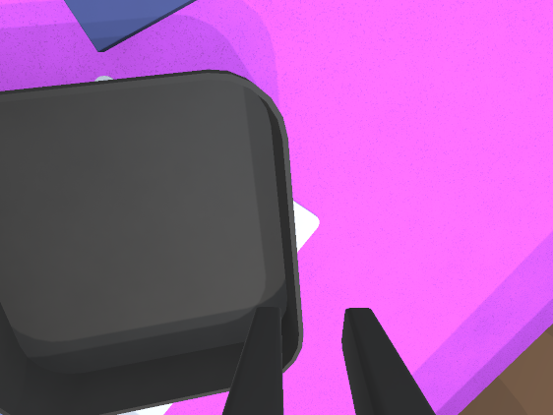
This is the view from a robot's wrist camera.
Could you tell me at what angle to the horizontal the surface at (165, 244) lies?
about 0 degrees
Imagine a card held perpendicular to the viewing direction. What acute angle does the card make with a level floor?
about 25 degrees
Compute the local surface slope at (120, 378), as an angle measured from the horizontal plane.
about 90 degrees
